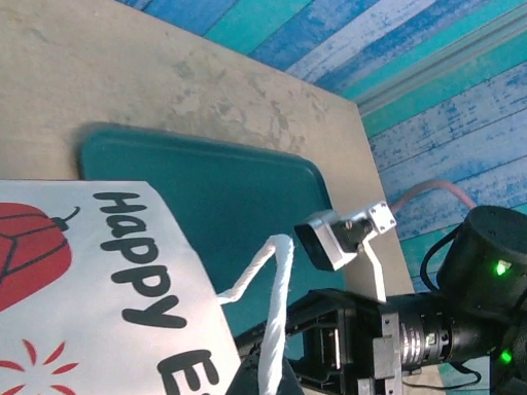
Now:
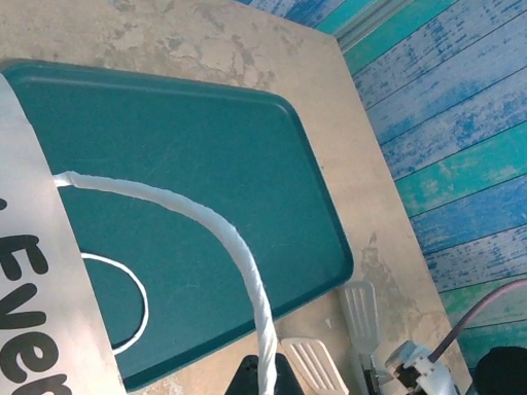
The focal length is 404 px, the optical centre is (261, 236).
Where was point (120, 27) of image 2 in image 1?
[181, 93]
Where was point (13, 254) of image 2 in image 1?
[194, 367]
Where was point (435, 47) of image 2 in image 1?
[448, 125]
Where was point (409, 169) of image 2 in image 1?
[414, 232]
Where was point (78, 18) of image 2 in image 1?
[148, 83]
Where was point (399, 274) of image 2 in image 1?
hidden
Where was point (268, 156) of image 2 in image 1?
[296, 218]
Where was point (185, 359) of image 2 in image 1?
out of view
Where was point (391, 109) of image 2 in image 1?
[402, 175]
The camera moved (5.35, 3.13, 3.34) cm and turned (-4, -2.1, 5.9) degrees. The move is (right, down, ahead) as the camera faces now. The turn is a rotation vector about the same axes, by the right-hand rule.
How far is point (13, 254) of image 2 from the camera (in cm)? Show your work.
Match in image 1: (194, 367)
Lens distortion: small
With the camera's turn undone = (194, 367) rotated by (4, 2.1, -5.9) degrees = (222, 341)
Parallax in x = 222 - 13 = 209 px
Pixels from centre = 222 - 261 = -39 px
Depth = (focal length * move right - pixels from centre * move ahead) / parallax = (404 * 5.35 - (-39) * 3.34) / 209 = (2161.4 - (-130.26)) / 209 = 2291.66 / 209 = 11.0 cm
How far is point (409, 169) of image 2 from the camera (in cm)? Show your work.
Match in image 1: (414, 232)
Lens distortion: small
With the camera's turn undone = (414, 232) rotated by (4, 2.1, -5.9) degrees = (429, 187)
Parallax in x = 429 - 409 = 20 px
Pixels from centre = 429 - 261 = 168 px
Depth = (focal length * move right - pixels from centre * move ahead) / parallax = (404 * 5.35 - 168 * 3.34) / 20 = (2161.4 - 561.12) / 20 = 1600.28 / 20 = 80.0 cm
